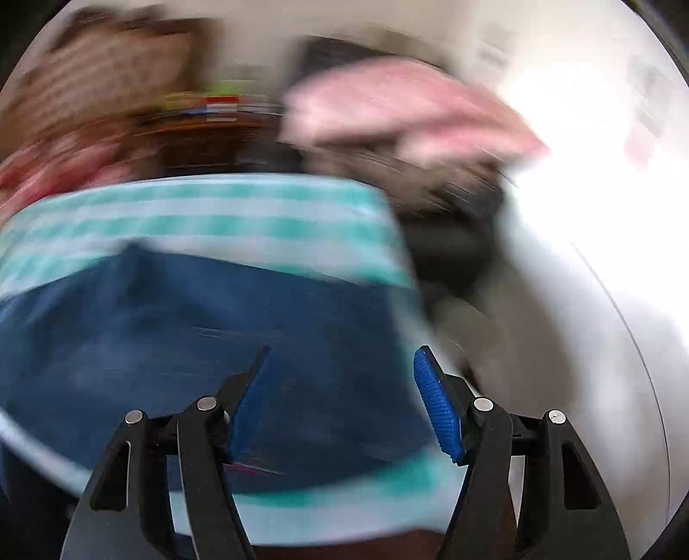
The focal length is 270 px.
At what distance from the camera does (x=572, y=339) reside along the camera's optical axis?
1.826 feet

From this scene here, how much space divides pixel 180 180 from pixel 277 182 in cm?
21.5

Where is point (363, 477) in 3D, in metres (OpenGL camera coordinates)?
(0.013, -0.158, -0.180)

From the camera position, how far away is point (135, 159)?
2.469 feet

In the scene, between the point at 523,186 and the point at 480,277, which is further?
the point at 480,277

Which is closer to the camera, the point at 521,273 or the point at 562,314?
the point at 562,314

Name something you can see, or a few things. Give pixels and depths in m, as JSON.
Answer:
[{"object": "pants", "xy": [194, 336], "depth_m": 0.228}, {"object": "checked cover", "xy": [207, 215], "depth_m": 0.379}]

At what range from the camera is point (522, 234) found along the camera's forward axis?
74.8cm

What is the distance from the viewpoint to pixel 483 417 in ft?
0.22

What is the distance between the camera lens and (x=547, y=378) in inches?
24.83

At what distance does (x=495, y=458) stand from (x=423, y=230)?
753mm

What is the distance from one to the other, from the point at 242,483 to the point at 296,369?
0.380ft

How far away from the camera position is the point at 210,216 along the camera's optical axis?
0.38 meters

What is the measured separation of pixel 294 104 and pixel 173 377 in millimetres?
742

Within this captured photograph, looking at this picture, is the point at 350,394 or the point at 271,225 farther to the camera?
the point at 271,225

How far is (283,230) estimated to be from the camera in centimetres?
38.1

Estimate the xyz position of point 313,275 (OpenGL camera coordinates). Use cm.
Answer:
(-4.2, 1.4, -32.8)

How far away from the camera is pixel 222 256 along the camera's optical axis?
1.069ft
